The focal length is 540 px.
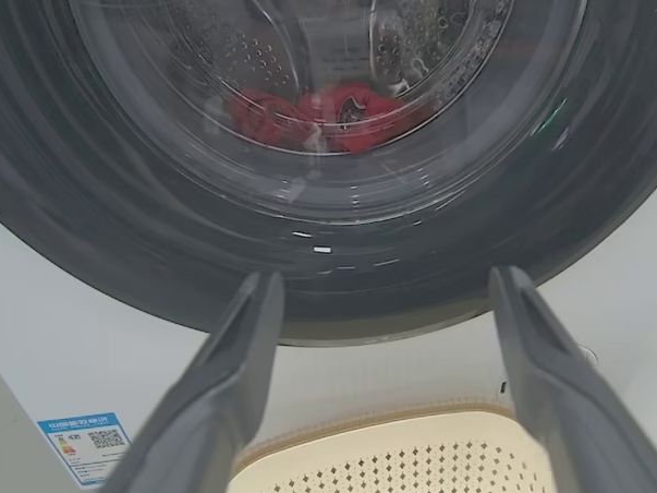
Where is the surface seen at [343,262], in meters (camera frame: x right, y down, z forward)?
(0.010, 0.010, 0.349)

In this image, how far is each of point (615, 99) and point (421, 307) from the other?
178 mm

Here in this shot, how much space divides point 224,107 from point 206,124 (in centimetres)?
2.4

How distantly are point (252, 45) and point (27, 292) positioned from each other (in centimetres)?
22.2

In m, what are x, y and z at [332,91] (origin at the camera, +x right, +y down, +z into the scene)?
(0.002, -0.114, 0.389)

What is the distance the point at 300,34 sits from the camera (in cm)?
36.0

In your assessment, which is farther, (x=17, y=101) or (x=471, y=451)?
(x=471, y=451)

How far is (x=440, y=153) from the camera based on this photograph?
0.35m

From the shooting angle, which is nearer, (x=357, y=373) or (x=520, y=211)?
(x=520, y=211)

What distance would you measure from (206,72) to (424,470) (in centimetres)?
34.9

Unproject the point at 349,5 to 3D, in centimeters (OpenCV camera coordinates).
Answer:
(1.3, -16.1, 34.8)

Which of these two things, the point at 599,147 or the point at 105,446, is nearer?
the point at 599,147

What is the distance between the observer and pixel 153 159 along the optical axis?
0.33 m

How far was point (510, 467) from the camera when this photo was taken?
0.42 meters

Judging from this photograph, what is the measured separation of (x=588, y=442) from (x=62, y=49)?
310 mm

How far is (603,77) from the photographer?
292 mm

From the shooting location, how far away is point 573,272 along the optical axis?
0.41 metres

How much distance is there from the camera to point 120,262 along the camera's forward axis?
32.6 centimetres

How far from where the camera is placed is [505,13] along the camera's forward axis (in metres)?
0.33

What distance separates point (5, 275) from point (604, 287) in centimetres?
43.7

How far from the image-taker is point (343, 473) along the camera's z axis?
43.9 cm
